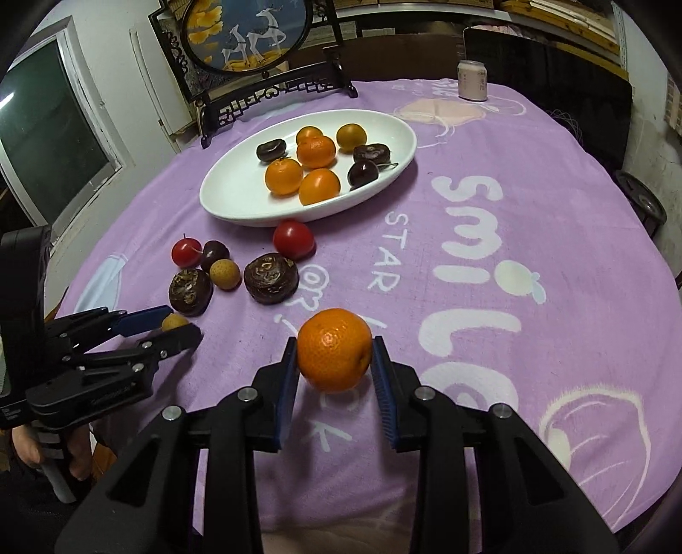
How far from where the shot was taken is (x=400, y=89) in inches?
19.45

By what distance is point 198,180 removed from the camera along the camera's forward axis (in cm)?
37.0

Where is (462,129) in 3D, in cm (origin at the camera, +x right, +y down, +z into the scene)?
(18.0, -21.6, 30.4)

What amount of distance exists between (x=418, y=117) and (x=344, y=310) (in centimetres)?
38.7

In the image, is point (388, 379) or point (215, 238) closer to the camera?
point (388, 379)

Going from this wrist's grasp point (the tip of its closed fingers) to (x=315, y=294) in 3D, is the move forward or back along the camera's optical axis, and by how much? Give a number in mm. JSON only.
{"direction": "forward", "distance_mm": 57}

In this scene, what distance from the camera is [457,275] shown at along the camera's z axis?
16.9cm

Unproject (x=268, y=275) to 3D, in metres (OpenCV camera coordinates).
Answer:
(-0.049, -0.002, 0.180)

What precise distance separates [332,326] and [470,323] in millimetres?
93

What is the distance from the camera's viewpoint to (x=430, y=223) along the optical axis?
0.205m

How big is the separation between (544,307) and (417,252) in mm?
104

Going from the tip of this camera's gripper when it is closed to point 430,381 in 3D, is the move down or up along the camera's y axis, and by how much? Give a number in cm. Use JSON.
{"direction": "down", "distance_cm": 2.1}

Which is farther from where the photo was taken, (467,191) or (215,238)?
(215,238)

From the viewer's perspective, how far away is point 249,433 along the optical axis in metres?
0.061

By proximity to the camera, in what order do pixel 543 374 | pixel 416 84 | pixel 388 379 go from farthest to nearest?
pixel 416 84
pixel 543 374
pixel 388 379

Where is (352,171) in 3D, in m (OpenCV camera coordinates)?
(0.013, -0.096, 0.223)

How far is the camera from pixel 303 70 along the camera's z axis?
1.587 feet

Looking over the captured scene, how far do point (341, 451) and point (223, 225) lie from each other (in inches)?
9.76

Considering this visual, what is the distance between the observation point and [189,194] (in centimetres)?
34.6

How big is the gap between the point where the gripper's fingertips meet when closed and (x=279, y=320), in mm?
65

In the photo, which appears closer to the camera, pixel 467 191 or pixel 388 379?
pixel 388 379

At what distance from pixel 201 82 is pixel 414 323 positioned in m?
1.845

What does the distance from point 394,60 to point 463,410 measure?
1.305m

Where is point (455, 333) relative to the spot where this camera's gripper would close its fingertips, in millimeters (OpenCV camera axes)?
(70, -3, 16)

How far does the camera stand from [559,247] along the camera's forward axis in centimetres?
15.8

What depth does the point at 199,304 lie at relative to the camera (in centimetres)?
19.0

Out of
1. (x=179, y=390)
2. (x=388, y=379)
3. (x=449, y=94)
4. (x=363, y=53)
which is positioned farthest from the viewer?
(x=363, y=53)
